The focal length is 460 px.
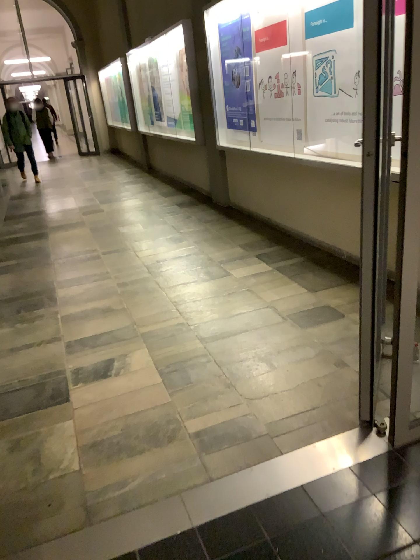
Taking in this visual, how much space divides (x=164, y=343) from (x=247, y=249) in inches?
68.8

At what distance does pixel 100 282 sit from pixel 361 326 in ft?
7.83

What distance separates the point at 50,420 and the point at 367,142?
1.88 metres

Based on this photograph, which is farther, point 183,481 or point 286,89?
point 286,89

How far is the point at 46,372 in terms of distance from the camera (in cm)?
262

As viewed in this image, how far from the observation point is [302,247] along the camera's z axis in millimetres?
4191

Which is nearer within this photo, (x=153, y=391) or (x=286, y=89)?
(x=153, y=391)

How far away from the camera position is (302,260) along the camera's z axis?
3.90m

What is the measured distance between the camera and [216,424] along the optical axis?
6.67 feet

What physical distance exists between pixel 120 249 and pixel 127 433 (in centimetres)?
281

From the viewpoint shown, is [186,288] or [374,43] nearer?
[374,43]

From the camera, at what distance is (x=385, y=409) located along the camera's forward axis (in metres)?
1.90

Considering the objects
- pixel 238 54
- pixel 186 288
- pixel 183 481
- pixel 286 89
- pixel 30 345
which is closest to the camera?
pixel 183 481

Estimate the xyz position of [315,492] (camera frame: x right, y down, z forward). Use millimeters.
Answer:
(372, 766, 1632)

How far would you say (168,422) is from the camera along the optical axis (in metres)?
2.09

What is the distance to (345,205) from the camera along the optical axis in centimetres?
355

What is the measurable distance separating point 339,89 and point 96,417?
266 cm

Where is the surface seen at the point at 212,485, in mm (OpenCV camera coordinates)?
(12, 779, 1709)

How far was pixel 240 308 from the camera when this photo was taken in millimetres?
3107

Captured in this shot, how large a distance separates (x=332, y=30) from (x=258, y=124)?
1.43 m

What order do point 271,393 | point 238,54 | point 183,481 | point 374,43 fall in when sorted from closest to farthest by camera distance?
1. point 374,43
2. point 183,481
3. point 271,393
4. point 238,54

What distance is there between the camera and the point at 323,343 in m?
2.56

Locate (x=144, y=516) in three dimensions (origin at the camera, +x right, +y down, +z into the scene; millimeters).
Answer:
(-225, 844, 1618)
